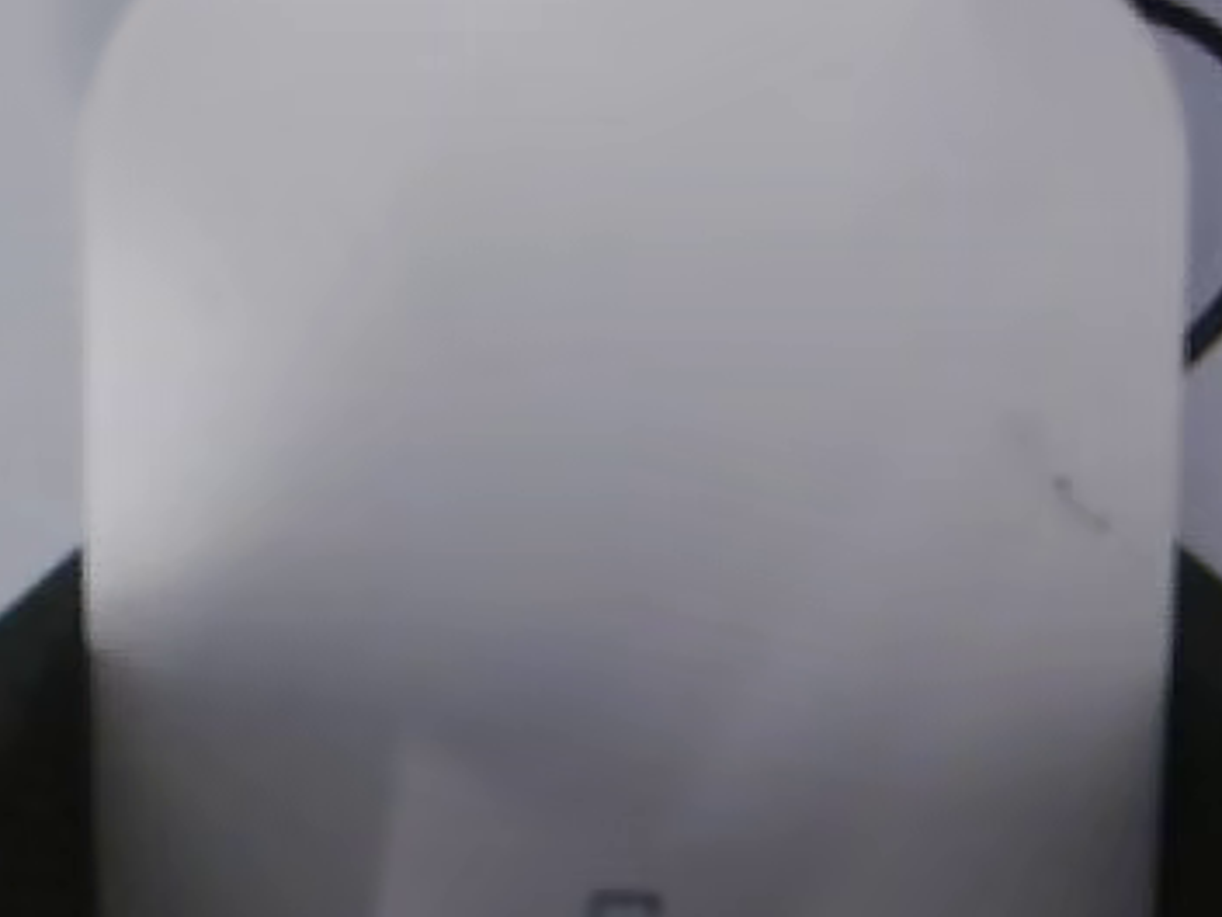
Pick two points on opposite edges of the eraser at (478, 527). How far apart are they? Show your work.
Physical size ≈ 6.2 cm
Endpoints: (88, 527), (1175, 527)
Apparent size = 1175 - 88 = 1087 px
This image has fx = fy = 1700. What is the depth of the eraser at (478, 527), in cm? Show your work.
Depth = focal length * physical size / apparent size = 1700 * 6.2 / 1087 = 9.7 cm
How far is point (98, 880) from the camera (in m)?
0.100
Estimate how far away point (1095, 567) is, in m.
0.096
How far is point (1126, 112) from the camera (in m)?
0.094
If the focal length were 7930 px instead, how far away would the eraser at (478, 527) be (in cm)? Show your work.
Depth = focal length * physical size / apparent size = 7930 * 6.2 / 1087 = 45.2 cm
